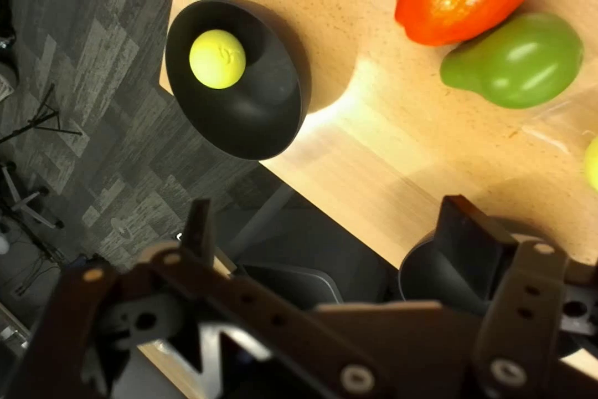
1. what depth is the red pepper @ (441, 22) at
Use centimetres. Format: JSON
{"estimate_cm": 28.4}
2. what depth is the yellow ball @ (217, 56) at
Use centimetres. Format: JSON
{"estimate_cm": 41.7}
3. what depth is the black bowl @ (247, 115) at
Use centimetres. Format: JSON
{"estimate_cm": 49.9}
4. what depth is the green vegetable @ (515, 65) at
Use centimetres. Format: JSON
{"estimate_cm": 27.2}
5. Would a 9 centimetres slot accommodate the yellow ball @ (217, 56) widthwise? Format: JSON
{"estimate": true}
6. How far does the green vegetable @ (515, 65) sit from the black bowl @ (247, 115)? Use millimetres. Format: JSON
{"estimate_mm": 298}
